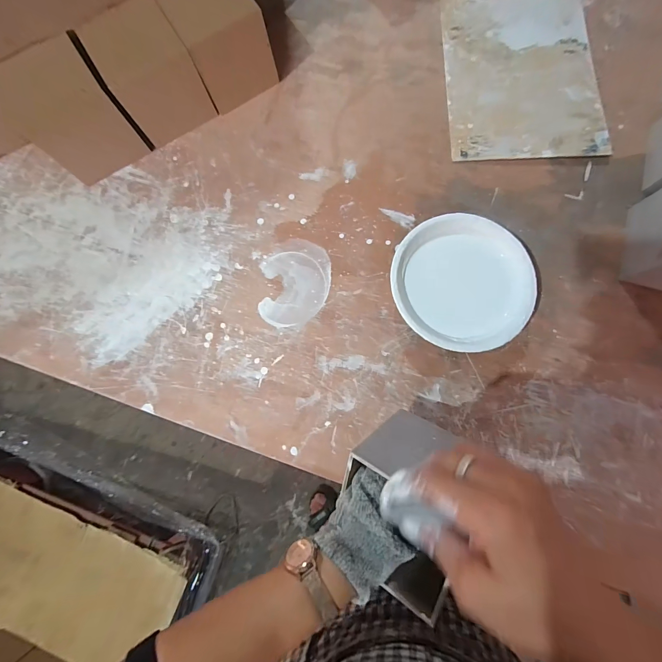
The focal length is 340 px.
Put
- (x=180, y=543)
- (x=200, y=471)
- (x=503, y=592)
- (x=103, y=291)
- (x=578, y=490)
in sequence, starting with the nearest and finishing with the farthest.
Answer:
(x=503, y=592) < (x=578, y=490) < (x=103, y=291) < (x=180, y=543) < (x=200, y=471)

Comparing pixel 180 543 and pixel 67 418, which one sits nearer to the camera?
pixel 180 543

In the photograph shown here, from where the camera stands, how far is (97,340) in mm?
475

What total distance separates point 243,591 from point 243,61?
625 millimetres

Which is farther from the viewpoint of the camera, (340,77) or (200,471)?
(200,471)

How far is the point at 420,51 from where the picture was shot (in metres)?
0.515

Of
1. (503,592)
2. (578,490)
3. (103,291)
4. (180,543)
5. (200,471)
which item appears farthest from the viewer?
(200,471)

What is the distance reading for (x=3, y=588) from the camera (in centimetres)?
103.2

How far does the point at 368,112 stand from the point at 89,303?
1.612 ft

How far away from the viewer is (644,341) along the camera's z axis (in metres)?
0.436

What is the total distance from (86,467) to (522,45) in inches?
61.71

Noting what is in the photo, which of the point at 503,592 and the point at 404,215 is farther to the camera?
the point at 404,215

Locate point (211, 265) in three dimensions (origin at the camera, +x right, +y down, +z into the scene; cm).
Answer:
(-16.9, -9.4, 48.6)

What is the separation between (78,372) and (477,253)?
548 mm

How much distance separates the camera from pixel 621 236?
0.451m

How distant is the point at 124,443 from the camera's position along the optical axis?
46.07 inches

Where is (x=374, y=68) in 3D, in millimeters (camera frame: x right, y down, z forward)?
(69, -413, 511)

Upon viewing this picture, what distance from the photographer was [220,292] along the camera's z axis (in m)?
0.479

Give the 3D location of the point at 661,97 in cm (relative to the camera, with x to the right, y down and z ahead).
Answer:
(50.5, -35.7, 48.5)

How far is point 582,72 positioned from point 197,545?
1.396 meters

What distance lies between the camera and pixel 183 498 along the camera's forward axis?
113.2 cm

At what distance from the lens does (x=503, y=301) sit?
0.414m

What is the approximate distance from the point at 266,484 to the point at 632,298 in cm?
102.7
